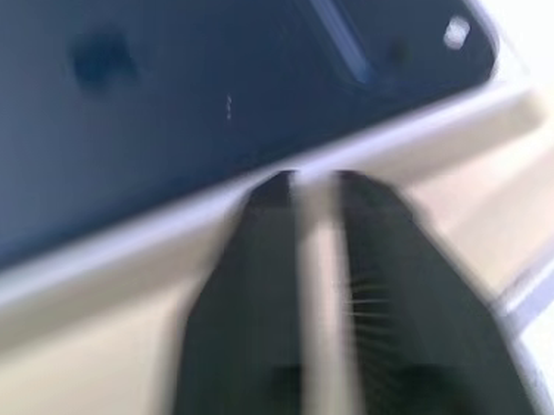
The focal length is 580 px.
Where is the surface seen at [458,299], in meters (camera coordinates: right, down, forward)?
(0.021, 0.011, 0.069)

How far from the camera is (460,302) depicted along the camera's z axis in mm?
69

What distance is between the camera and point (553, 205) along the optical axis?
15.1cm

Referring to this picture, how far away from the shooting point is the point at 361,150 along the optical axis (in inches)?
5.65

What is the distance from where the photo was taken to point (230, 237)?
0.258ft

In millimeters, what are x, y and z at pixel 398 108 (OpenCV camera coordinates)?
(32, -26, 150)

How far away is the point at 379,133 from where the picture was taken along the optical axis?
5.77 inches

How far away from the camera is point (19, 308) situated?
0.12 m

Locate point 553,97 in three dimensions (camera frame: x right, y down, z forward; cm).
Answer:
(7.7, -3.1, 16.0)

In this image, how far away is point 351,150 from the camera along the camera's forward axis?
14.3 centimetres

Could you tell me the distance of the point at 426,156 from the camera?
14.8 centimetres

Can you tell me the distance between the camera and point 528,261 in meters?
0.15
